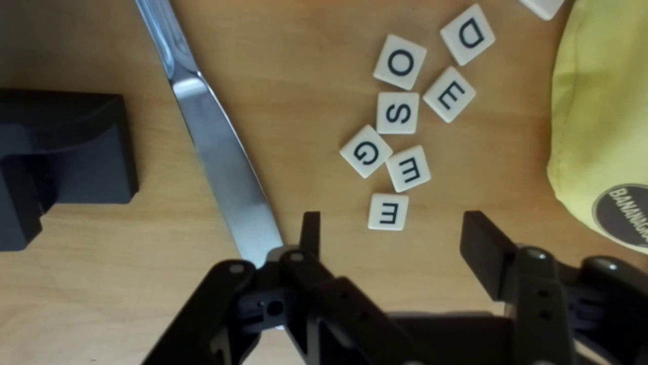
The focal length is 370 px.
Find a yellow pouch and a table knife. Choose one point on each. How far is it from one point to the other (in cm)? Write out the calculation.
Yellow pouch: pixel (602, 116), depth ≈ 15.8 cm
Table knife: pixel (222, 157), depth ≈ 16.4 cm
Difference across the image ≈ 16.4 cm
Depth difference = 16.4 - 15.8 = 0.6 cm
Total distance = sqrt(difference across the image^2 + depth difference^2) = sqrt(16.4^2 + 0.6^2) = 16.4 cm
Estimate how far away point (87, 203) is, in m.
0.16
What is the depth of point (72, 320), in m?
0.19
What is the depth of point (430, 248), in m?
0.20
